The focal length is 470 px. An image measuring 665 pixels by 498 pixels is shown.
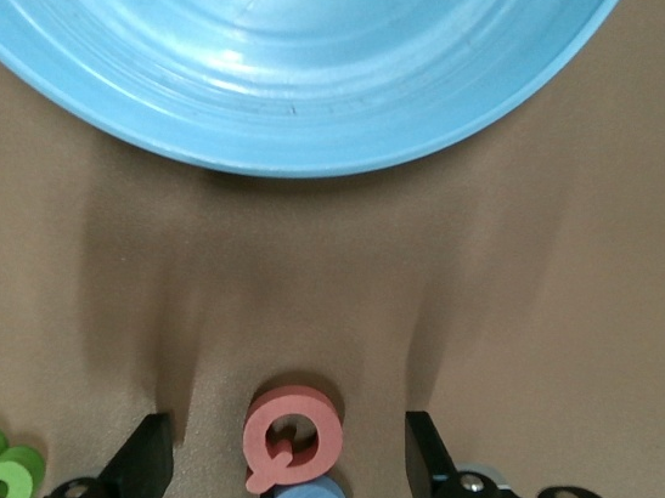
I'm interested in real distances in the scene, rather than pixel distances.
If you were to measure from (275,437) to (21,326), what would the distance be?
8.8 centimetres

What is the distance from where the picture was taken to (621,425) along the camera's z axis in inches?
6.90

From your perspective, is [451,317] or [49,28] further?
[451,317]

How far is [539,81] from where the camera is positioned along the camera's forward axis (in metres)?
0.123

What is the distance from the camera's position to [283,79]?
0.135 m

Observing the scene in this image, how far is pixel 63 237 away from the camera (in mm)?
138

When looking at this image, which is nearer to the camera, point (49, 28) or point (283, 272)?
point (49, 28)

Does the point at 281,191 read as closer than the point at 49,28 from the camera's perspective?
No

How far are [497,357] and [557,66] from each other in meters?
0.094

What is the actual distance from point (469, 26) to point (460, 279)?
78mm

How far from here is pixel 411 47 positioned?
138 millimetres

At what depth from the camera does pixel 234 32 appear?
13.2 cm

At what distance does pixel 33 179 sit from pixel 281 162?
0.076 meters

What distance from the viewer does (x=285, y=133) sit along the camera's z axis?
128 mm

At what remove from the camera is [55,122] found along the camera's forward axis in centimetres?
13.3

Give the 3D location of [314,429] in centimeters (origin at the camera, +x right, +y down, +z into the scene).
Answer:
(-0.6, 6.2, 15.9)

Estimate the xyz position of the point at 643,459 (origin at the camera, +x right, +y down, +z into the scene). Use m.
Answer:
(0.118, 0.080, 0.179)

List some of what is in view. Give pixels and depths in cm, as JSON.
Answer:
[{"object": "blue plate", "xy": [292, 72], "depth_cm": 13.5}]
